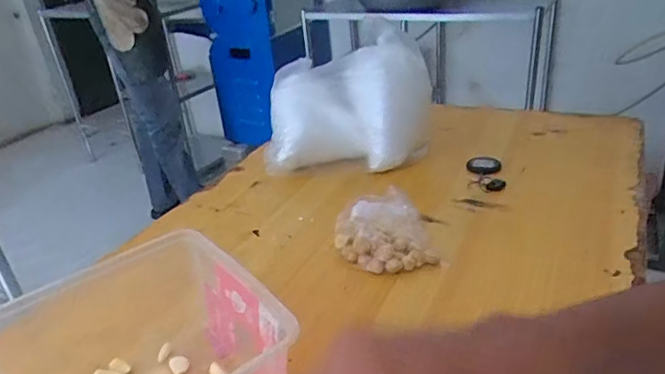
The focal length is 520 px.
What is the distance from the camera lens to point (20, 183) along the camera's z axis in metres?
1.852

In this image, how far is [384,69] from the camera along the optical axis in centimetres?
73.7

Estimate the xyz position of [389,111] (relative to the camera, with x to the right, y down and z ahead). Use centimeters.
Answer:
(8.4, -11.0, 76.2)

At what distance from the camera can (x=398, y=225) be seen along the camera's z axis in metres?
0.521

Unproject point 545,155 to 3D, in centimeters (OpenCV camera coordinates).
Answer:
(35.1, -5.2, 85.8)

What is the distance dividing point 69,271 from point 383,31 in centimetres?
176.3

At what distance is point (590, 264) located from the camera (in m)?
0.650

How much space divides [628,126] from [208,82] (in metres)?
1.618

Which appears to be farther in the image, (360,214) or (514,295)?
(514,295)

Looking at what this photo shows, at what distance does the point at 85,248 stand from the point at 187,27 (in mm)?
932

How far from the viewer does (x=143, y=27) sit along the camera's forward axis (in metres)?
1.620

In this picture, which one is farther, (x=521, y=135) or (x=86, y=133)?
(x=86, y=133)

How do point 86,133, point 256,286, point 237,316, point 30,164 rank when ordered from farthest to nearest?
point 86,133, point 30,164, point 237,316, point 256,286

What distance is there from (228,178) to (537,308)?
0.477 metres

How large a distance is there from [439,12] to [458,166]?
69.6cm

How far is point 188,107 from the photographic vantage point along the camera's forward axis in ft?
7.579

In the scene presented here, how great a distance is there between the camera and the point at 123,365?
471 mm

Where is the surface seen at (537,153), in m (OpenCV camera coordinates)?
(0.338, -0.055, 0.859)

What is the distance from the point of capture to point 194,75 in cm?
214.9

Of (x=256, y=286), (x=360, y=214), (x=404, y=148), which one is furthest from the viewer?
(x=404, y=148)

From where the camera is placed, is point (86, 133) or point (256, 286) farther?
point (86, 133)

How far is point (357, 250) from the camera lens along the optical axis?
0.583m

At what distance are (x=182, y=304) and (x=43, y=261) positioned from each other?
1.727 m
